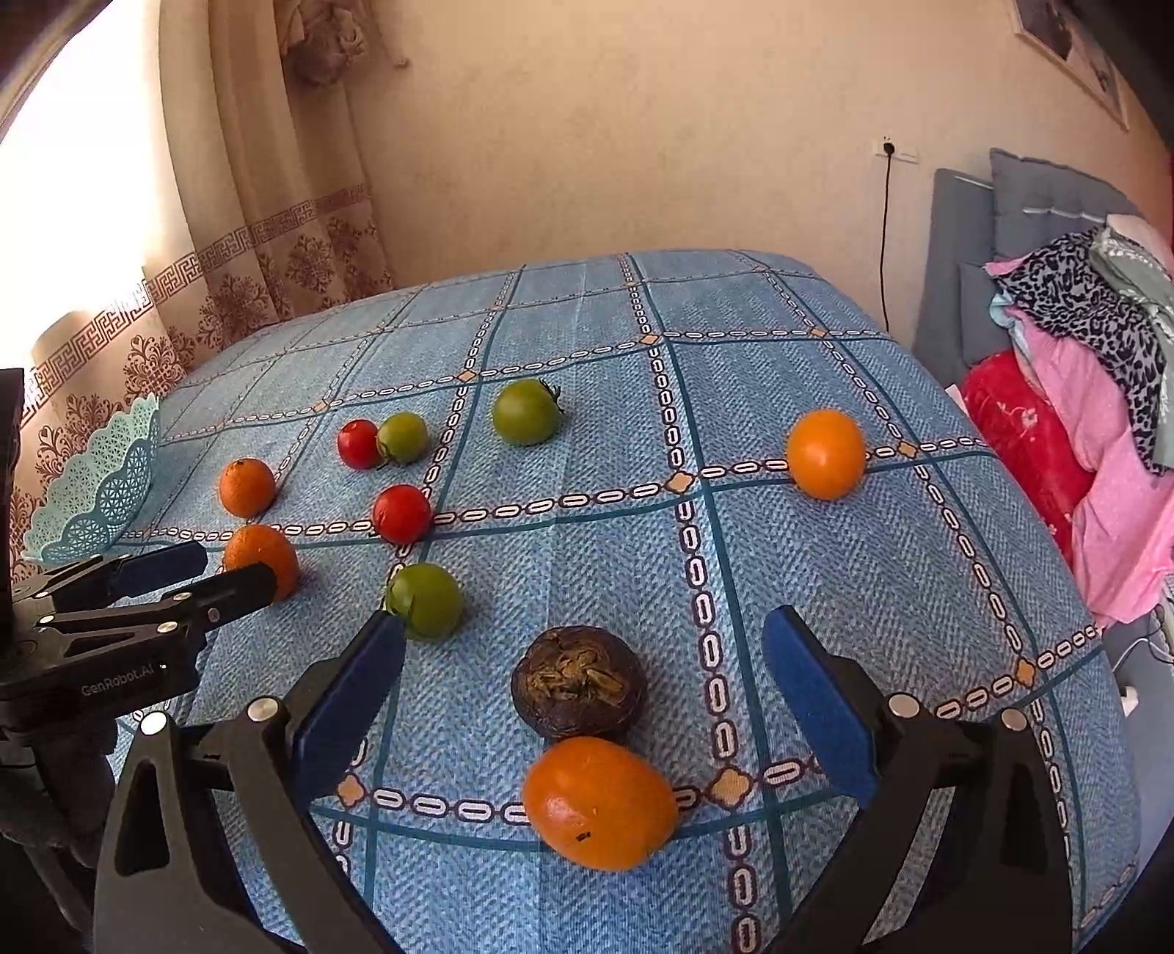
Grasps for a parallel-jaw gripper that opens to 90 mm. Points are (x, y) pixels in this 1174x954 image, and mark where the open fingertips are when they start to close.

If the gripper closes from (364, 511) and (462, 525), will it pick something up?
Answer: Yes

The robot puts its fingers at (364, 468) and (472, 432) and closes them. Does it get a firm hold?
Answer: No

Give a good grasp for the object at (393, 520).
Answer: [[362, 552], [450, 495]]

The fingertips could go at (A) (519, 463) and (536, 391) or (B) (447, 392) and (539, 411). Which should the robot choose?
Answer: A

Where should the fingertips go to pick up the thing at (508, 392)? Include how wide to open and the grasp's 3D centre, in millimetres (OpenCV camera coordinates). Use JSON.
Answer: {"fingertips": [[474, 443], [585, 402]], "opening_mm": 63, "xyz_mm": [-27, -34, 238]}

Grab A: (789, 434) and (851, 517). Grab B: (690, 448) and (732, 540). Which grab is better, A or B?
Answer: A

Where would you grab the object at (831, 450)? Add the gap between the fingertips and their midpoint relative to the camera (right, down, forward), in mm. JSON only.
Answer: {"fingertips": [[761, 453], [880, 492]], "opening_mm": 59, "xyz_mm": [106, -6, 180]}

